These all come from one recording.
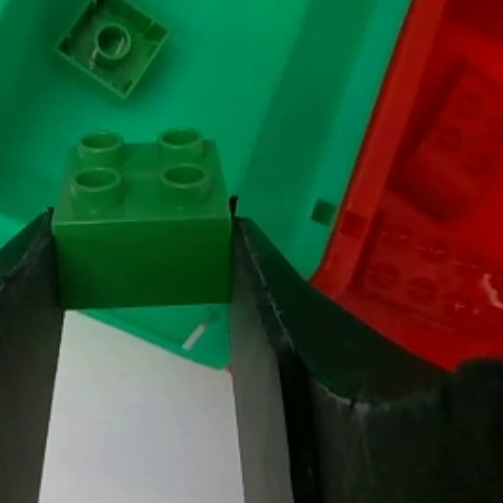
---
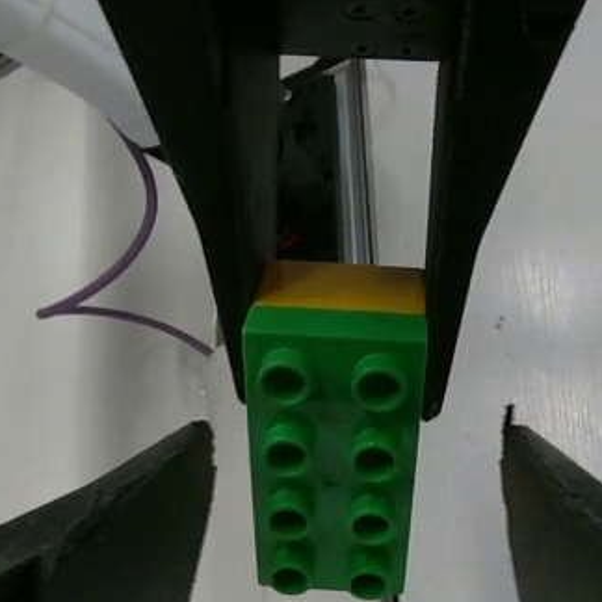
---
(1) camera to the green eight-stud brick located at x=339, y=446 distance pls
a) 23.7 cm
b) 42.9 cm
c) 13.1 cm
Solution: c)
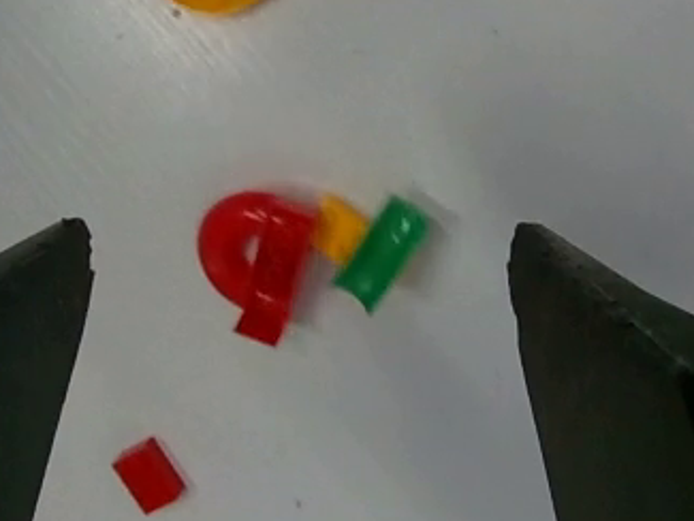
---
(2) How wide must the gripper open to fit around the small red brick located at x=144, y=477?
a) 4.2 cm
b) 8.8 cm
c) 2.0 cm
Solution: c)
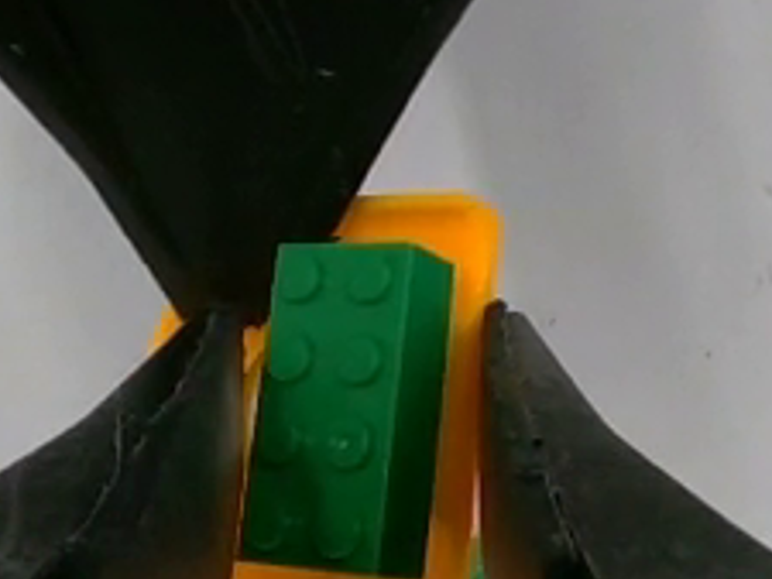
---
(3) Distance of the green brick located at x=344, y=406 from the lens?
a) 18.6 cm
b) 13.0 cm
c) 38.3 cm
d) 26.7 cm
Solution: b)
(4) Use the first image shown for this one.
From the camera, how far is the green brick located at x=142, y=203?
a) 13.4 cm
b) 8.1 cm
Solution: a)
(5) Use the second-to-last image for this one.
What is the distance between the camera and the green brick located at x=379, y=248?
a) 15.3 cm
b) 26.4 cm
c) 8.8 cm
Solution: b)
